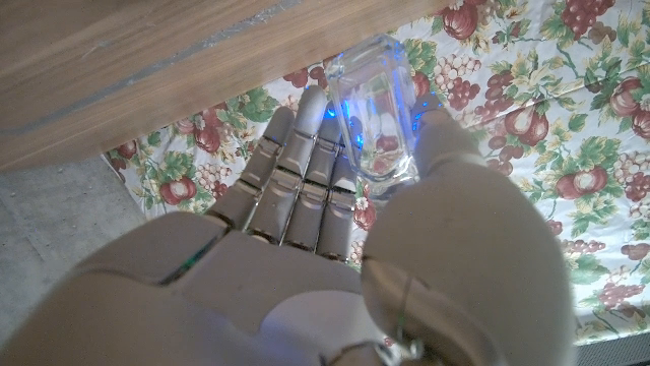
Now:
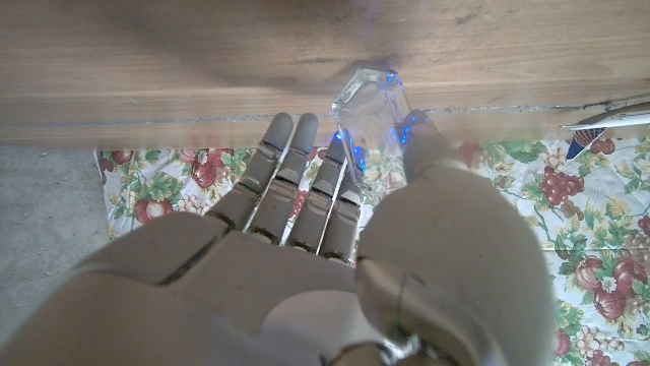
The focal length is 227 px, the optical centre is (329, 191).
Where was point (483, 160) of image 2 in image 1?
[490, 11]
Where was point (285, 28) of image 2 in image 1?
out of view
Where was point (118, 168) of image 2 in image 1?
[129, 162]
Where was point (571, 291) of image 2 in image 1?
[606, 123]
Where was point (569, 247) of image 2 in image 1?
[600, 77]
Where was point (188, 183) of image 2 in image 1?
[197, 153]
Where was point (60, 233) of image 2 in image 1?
[109, 234]
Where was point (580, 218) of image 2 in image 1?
[612, 38]
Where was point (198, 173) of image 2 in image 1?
[202, 140]
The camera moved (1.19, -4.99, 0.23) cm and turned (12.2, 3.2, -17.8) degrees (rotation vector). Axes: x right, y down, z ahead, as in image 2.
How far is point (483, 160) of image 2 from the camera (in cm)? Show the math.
In image 1: (490, 11)
Lens distortion: small, but non-square pixels can throw off triangulation
Depth by eye ~ 49.8 cm
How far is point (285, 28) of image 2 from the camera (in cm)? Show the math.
In image 1: out of view, so can't triangulate
Depth by eye ~ 10.6 cm
